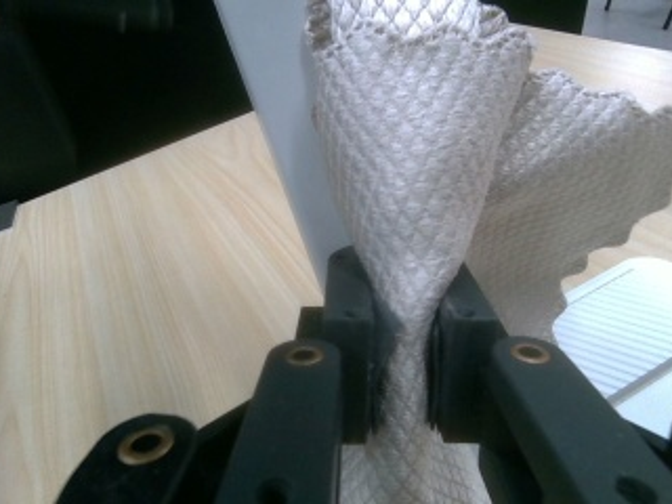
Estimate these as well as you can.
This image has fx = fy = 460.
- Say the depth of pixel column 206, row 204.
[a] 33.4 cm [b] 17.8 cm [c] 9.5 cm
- a
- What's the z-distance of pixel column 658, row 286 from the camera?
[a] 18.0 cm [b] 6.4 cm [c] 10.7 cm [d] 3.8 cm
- a
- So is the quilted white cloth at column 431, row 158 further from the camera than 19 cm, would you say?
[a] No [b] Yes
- a
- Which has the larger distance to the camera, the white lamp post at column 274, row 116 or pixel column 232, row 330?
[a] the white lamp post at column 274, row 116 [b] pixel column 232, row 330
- b
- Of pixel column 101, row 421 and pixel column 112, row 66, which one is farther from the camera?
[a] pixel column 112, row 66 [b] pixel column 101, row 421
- a
